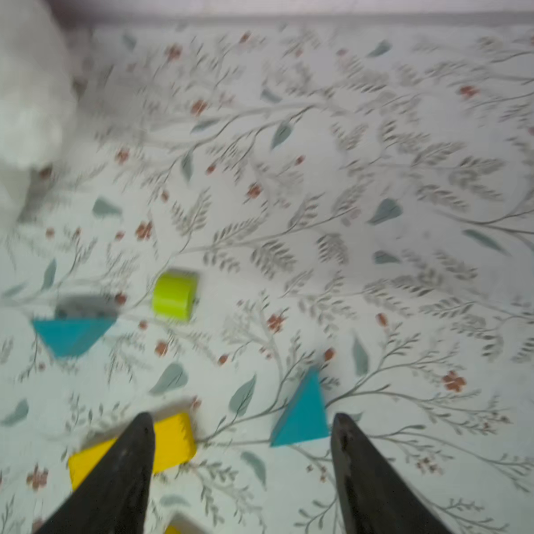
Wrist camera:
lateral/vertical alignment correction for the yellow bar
5.0 centimetres to the left, 11.8 centimetres down.
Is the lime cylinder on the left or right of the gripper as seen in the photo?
Left.
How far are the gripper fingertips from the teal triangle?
12.3 centimetres.
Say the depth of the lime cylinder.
24.1 centimetres.
